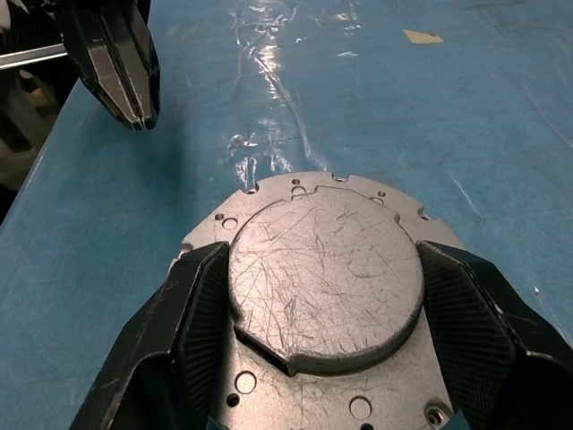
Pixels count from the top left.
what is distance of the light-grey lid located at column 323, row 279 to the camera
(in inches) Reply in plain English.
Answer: About 3.6 inches.
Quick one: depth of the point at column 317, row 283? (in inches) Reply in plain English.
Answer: Somewhere near 3.6 inches.
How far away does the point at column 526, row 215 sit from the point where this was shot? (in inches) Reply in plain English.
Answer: Its depth is about 6.4 inches.
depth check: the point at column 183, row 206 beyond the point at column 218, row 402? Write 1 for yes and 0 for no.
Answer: 1
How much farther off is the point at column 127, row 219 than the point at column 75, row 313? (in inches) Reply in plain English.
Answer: It's 1.2 inches deeper.
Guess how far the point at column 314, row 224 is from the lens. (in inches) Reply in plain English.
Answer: 4.1 inches.
